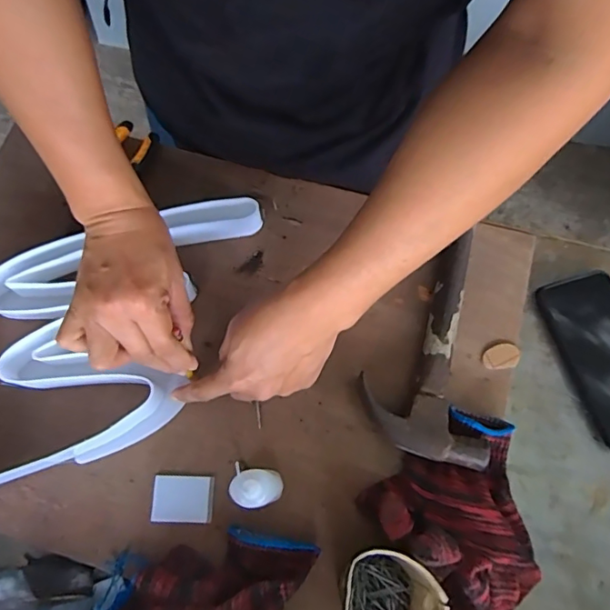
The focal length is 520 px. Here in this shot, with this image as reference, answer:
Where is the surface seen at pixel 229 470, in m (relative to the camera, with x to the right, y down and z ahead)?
(-0.070, 0.152, 0.477)

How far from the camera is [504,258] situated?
532mm

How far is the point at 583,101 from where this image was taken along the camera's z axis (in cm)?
29.5

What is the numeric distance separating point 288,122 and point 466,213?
20.9 centimetres

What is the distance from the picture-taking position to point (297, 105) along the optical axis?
0.442 metres

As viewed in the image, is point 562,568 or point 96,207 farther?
point 562,568

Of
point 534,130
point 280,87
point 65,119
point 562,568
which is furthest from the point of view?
point 562,568

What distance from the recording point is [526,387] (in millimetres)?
513

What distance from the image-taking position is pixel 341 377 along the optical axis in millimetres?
498

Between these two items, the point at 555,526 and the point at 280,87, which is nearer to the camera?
the point at 280,87

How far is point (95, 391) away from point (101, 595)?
0.576 ft

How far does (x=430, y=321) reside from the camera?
49.4cm

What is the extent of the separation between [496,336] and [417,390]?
0.342 feet

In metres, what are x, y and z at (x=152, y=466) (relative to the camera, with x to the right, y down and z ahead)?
(-0.141, 0.149, 0.477)

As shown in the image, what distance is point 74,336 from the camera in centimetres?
40.3

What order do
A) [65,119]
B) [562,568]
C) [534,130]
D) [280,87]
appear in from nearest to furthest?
[534,130] < [65,119] < [280,87] < [562,568]

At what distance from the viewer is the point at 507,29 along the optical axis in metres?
0.309

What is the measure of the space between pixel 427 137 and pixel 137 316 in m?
0.244

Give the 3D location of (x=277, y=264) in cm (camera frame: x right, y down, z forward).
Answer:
(-2.9, -4.3, 53.5)

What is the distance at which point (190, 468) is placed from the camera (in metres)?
0.479

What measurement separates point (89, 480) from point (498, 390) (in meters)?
0.390

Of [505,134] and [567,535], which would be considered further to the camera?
[567,535]

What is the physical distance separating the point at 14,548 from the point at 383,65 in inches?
21.50
